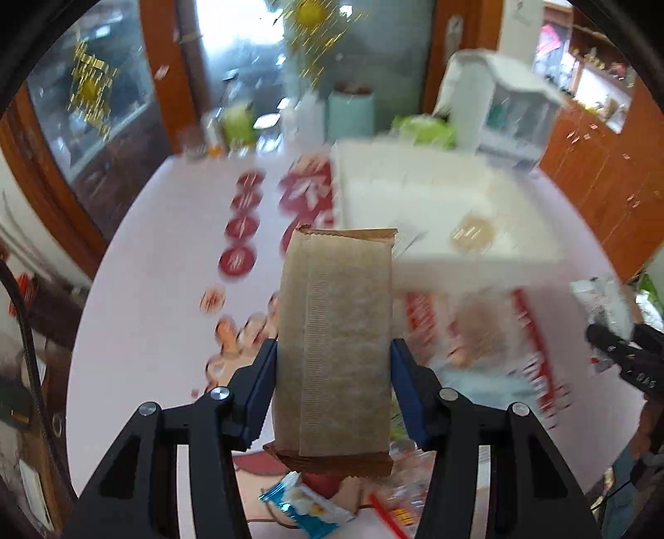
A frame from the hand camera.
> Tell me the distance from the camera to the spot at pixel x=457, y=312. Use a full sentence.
Looking through the camera, the spot at pixel x=457, y=312 is about 28.9 centimetres away.
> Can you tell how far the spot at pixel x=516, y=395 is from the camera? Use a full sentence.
The picture puts the spot at pixel x=516, y=395 at a depth of 19.1 centimetres.
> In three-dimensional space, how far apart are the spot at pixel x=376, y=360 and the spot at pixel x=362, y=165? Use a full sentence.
Taking depth into account, the spot at pixel x=376, y=360 and the spot at pixel x=362, y=165 are 36.5 centimetres apart.
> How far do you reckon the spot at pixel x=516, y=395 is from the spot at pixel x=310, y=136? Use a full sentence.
A string stretched from the spot at pixel x=516, y=395 to the spot at pixel x=310, y=136 would measure 57.8 centimetres.
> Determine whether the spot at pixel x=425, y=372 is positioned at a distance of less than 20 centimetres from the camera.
yes
